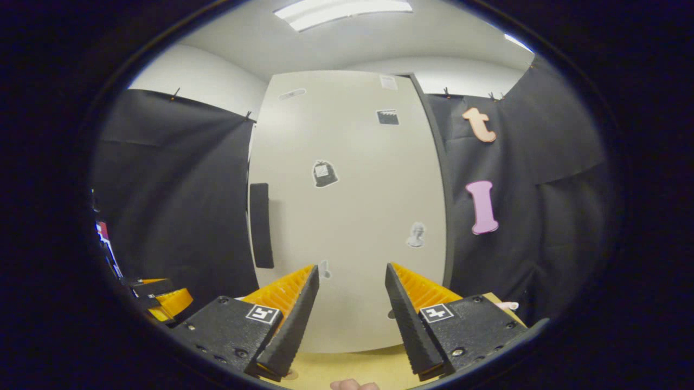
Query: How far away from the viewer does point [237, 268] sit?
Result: 58.0 centimeters
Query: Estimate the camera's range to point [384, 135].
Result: 32.0 centimeters
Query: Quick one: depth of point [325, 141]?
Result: 31.0 centimeters
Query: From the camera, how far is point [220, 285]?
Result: 52.4 centimeters
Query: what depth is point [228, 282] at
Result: 54.1 centimeters
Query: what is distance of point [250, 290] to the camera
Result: 56.2 centimeters
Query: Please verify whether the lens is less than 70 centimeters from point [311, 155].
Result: yes
